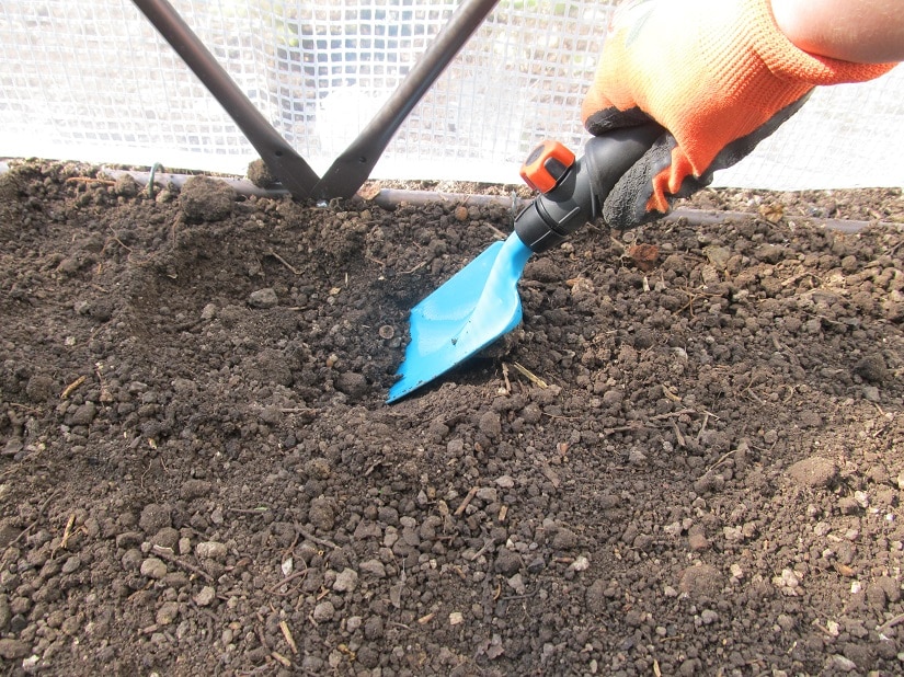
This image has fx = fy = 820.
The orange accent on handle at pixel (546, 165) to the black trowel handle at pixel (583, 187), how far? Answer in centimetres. 2.7 cm.
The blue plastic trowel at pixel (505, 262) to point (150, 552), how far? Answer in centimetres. 29.7 cm.
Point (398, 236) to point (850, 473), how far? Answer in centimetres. 37.0 cm.
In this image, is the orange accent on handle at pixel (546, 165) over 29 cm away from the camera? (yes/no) Yes.
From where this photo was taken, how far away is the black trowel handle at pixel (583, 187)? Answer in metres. 0.510 m.
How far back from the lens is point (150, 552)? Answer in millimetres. 470 mm.
